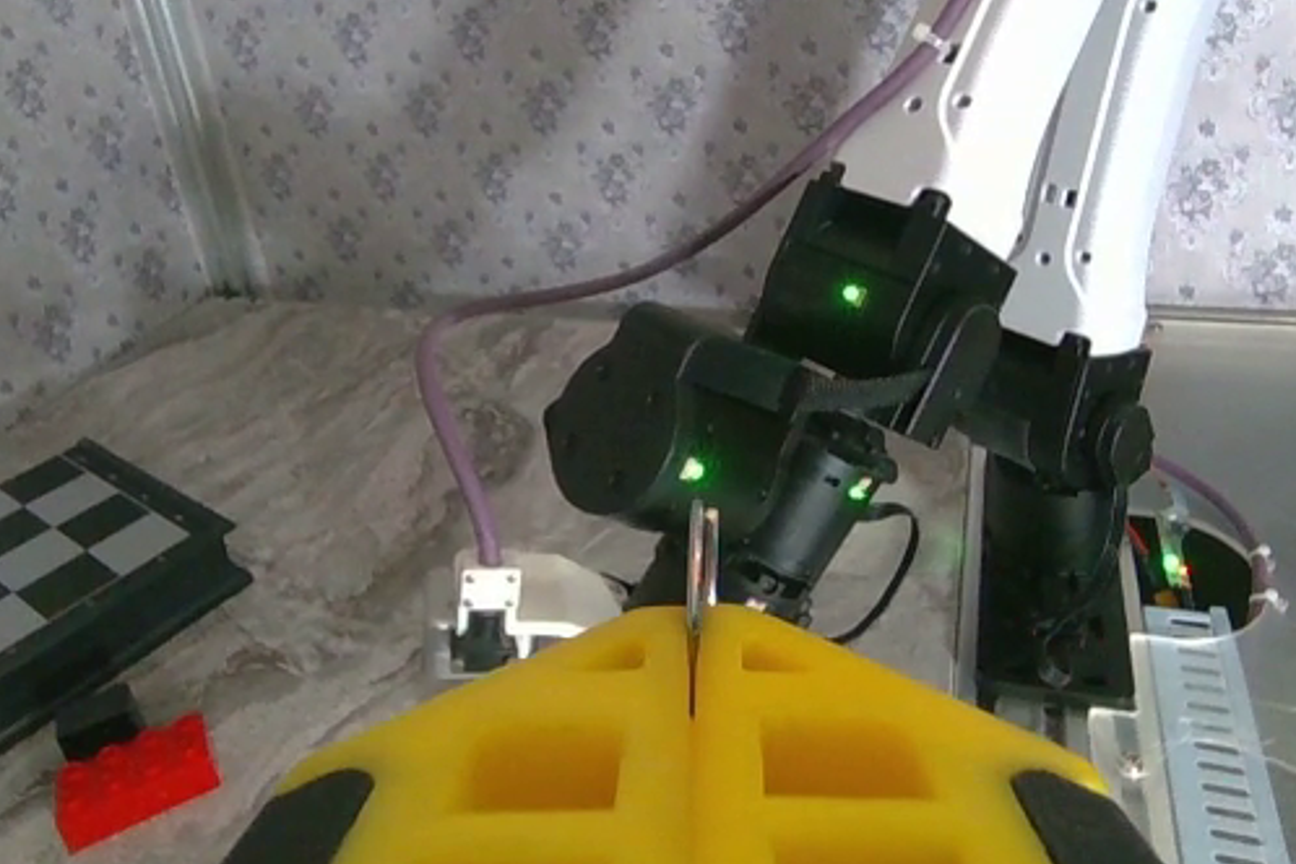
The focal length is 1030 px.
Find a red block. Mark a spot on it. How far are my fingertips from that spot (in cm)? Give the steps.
Where the fingertips would meet: at (688, 669), depth ≈ 9.3 cm
Red block: at (136, 779), depth ≈ 45.2 cm
Forward = object depth − fingertip depth = 45.2 − 9.3 = 35.9 cm
Right of the fingertips ≈ -24.2 cm
Down from the fingertips ≈ 18.6 cm
Distance = √(forward² + right² + down²) = √(35.9² + (-24.2)² + 18.6²) = 47.1 cm
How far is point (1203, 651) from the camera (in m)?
0.487
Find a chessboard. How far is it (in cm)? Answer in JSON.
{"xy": [16, 602], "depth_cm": 53.4}
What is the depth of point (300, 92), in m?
0.942
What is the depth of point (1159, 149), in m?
0.438
